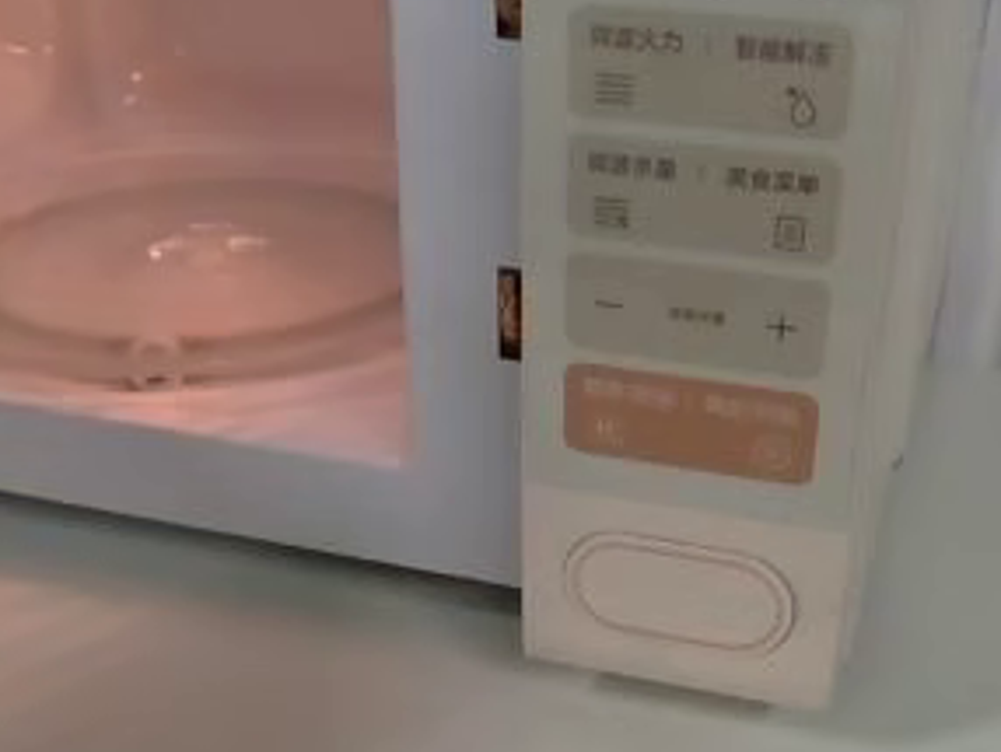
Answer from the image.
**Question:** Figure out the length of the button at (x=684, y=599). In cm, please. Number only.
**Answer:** 5.7

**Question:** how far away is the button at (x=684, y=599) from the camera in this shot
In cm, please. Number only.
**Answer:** 34.0

